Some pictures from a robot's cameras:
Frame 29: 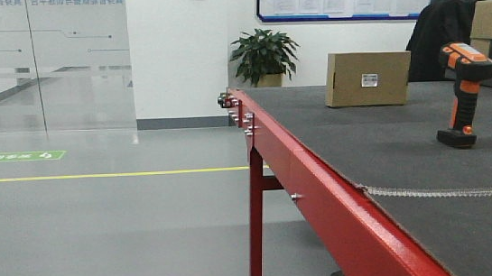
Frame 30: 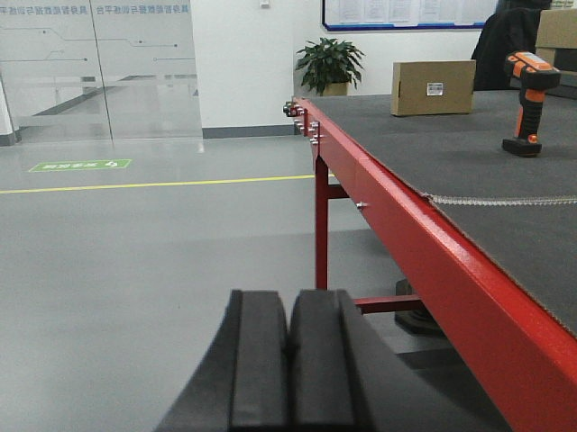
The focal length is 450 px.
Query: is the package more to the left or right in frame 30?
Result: right
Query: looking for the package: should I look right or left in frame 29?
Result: right
